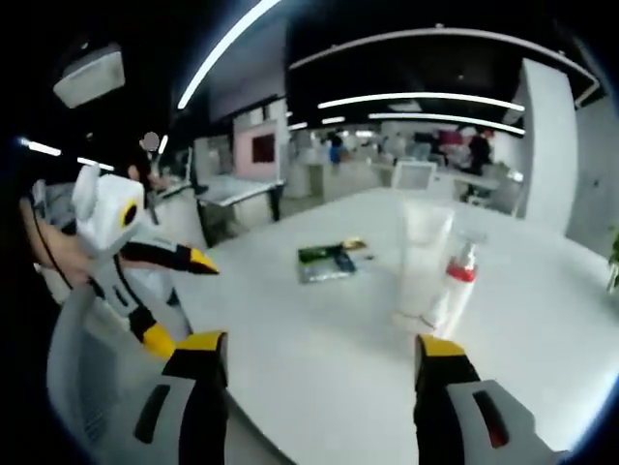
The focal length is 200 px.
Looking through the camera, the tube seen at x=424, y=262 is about nine inches away.
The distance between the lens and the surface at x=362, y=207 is thirty-three inches.
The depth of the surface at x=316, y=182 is one hundred thirty-eight inches.
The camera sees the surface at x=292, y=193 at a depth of one hundred fifty inches.
